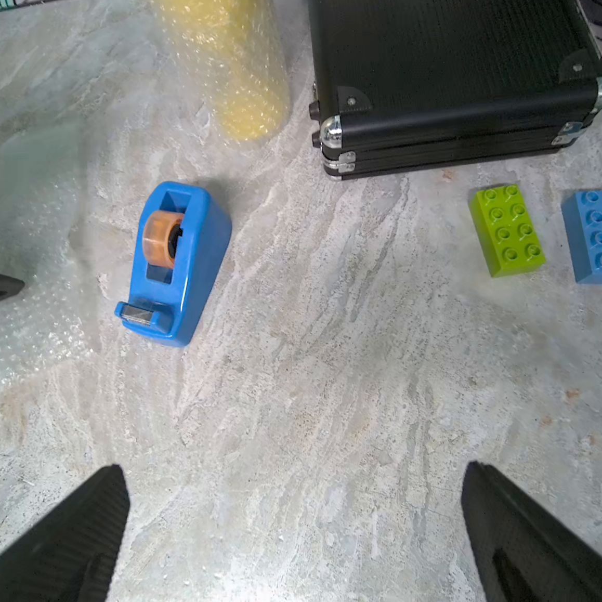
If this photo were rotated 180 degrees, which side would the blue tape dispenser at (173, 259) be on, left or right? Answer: right
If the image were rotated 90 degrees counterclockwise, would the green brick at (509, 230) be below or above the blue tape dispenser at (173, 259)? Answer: above
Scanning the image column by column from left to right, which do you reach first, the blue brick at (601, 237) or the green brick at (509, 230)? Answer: the green brick
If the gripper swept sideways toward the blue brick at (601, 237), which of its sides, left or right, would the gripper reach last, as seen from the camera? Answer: right
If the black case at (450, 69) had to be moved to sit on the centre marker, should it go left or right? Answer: left
